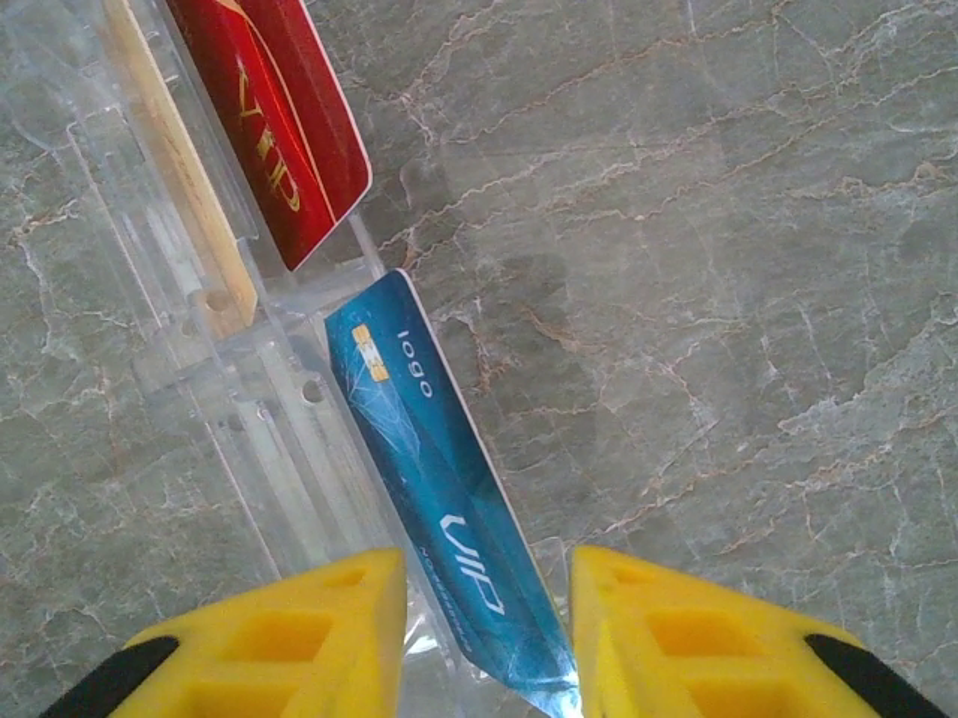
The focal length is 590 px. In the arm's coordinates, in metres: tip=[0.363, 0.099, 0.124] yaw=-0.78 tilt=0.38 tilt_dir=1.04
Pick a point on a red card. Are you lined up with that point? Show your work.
Red card: pixel (310, 156)
Where the gripper would land: (492, 549)
Error right in the picture ~ -0.030 m
Error up in the picture ~ 0.067 m
Picture right, in the arm's axes = (cos(yaw), sin(yaw)) = (cos(-0.78), sin(-0.78)) = (0.711, -0.703)
Picture up, in the arm's axes = (-sin(yaw), cos(yaw)) = (0.703, 0.711)
Move = error right * picture right + error up * picture up = -0.030 * (0.711, -0.703) + 0.067 * (0.703, 0.711) = (0.026, 0.069) m
New position = tip + move = (0.363, 0.099) + (0.026, 0.069) = (0.389, 0.168) m
Distance to move = sqrt(0.026**2 + 0.069**2) = 0.074 m
Lined up (within 0.02 m)? 0.074 >= 0.02, so no
